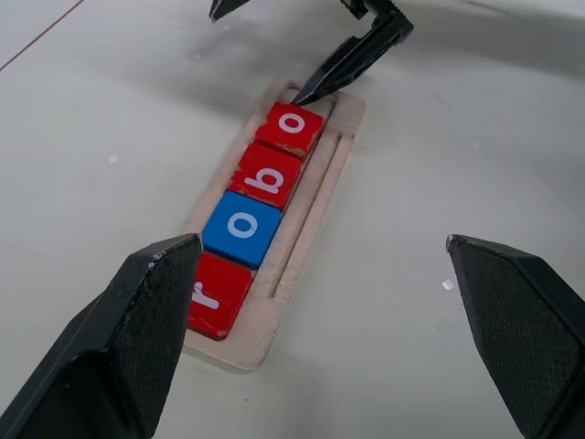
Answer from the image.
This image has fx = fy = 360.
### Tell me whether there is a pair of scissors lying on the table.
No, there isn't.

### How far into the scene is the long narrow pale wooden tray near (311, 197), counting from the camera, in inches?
about 7in

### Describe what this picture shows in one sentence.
A robot's wrist camera looks down at a pale tabletop where lettered red and blue tiles sit in a narrow wooden tray, with a black gripper finger from another arm touching its far end.

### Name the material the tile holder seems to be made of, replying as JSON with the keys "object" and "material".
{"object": "tile holder", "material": "wood"}

